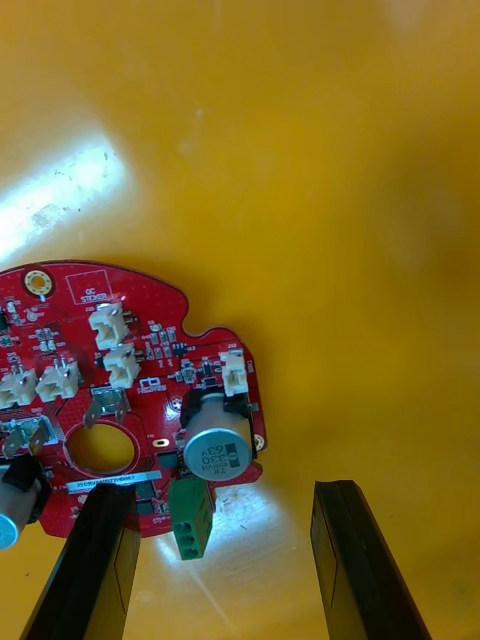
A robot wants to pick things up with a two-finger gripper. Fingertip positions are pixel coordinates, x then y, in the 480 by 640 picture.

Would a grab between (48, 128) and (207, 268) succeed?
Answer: No

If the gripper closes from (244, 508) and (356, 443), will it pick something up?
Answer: No

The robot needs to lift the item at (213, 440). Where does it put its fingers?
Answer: [[162, 360], [282, 447]]

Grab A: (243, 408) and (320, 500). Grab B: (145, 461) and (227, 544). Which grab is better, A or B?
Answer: B

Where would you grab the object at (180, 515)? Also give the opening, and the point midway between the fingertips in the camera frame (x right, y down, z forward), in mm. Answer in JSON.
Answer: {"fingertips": [[134, 514], [247, 498]], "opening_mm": 33, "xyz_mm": [-12, 57, 113]}

